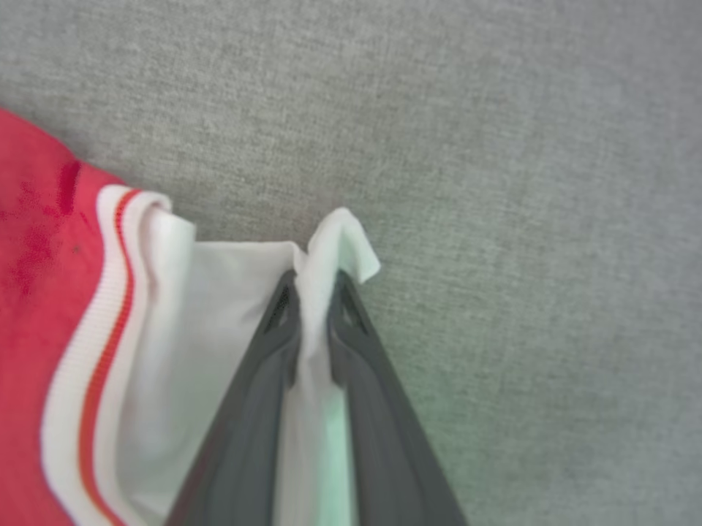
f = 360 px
* **farther item, the spot at pixel (602,59) vs the spot at pixel (148,98):** the spot at pixel (602,59)
* **camera-to-spot at pixel (165,317) distance:** 7.1 centimeters
* **distance camera to the spot at pixel (375,63):** 9.2 centimeters
* **closer to camera (the spot at pixel (41,170) vs the spot at pixel (381,169)):** the spot at pixel (41,170)
